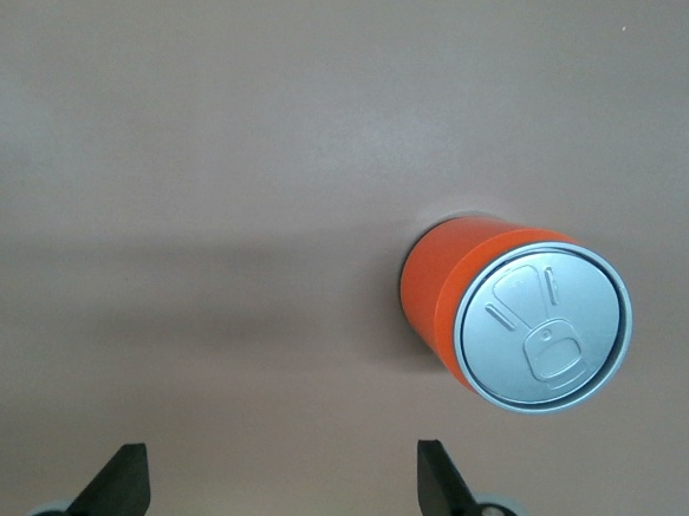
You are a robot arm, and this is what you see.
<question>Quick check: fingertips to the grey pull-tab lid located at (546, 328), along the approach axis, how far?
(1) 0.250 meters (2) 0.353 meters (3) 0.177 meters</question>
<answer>(1)</answer>
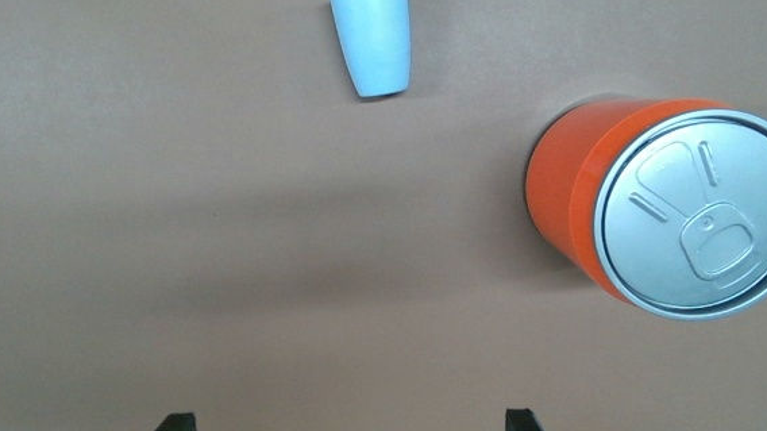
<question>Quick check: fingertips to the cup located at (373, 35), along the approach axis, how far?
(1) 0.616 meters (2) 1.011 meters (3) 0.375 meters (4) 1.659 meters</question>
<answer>(3)</answer>
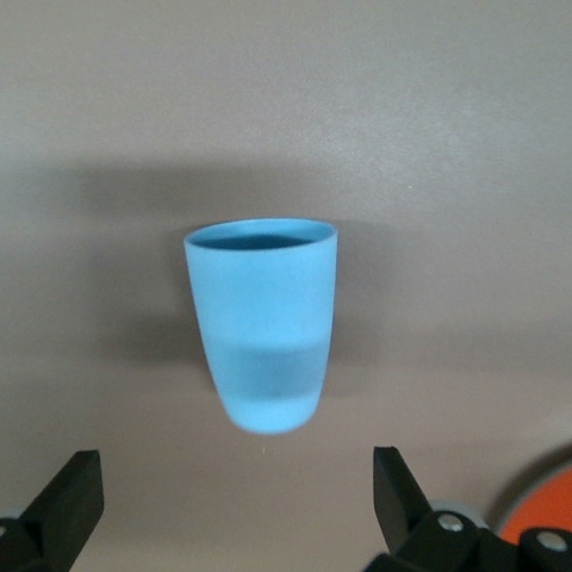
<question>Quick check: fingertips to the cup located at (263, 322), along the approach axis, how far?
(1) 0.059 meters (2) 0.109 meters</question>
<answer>(1)</answer>
